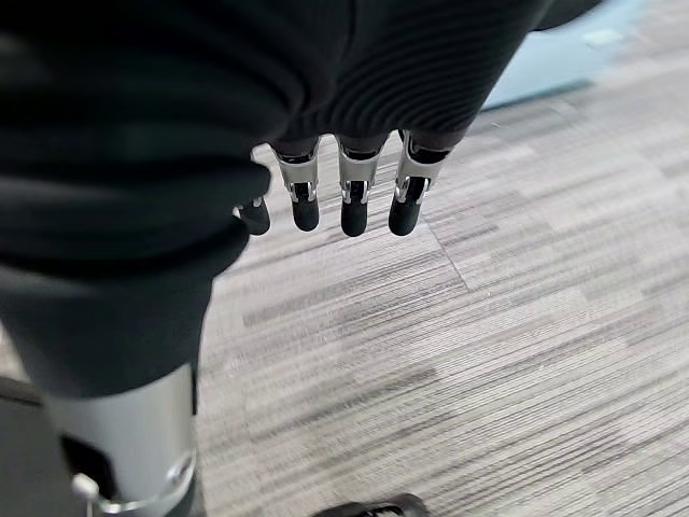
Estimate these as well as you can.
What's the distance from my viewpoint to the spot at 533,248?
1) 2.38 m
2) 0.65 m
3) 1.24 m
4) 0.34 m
2) 0.65 m
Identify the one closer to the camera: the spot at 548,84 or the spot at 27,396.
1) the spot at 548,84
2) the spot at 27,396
2) the spot at 27,396
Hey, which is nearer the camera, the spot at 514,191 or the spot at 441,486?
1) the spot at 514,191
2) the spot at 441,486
2) the spot at 441,486
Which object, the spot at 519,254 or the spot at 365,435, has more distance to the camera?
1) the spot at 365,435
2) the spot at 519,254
2) the spot at 519,254
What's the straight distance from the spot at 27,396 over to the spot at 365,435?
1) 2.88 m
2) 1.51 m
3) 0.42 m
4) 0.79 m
3) 0.42 m
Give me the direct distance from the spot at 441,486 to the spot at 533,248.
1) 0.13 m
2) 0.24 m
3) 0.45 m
3) 0.45 m
